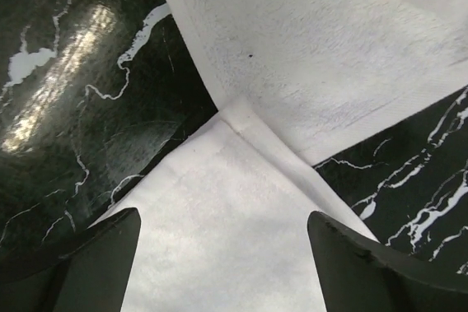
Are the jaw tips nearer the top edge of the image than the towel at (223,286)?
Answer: yes
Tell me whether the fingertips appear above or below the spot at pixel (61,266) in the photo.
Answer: above
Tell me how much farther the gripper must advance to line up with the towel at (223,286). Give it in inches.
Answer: 0.6 inches
